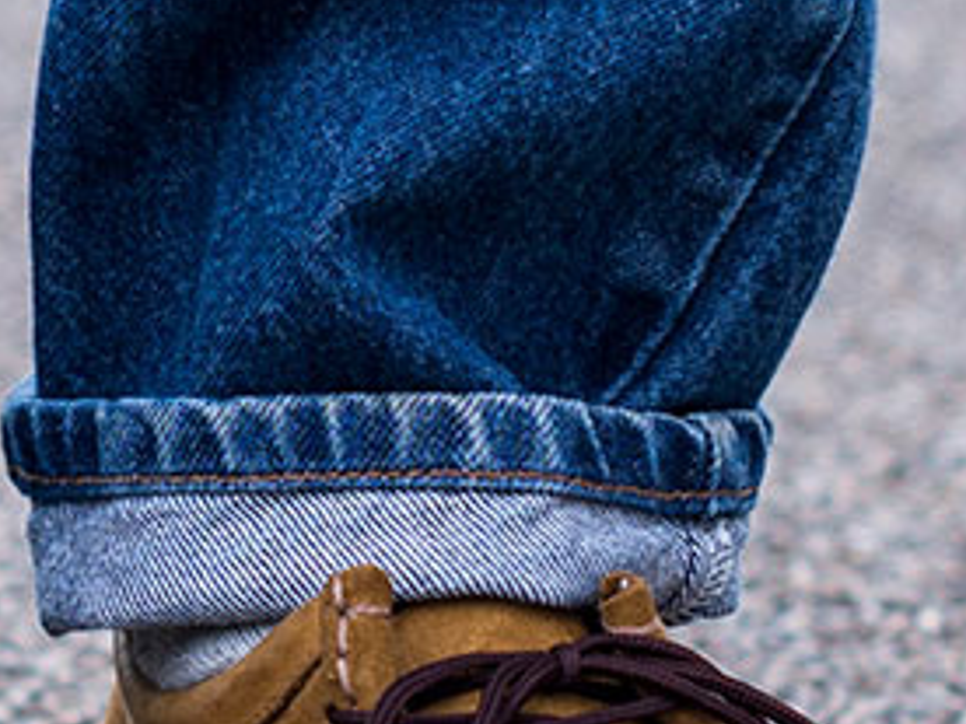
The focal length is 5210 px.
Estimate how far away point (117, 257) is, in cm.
145.2
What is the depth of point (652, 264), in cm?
141.6
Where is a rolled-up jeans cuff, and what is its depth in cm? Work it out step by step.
Position in the image: (372, 505)
Opposite edges: (29, 505), (750, 498)
Span in the image = √((750 - 29)² + (505 - 498)²) = 721 px
Actual span ≈ 19.5 cm
Depth = focal length · actual span / span in the image = 5210 · 19.5 / 721 = 140.9 cm
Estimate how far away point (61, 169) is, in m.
1.452
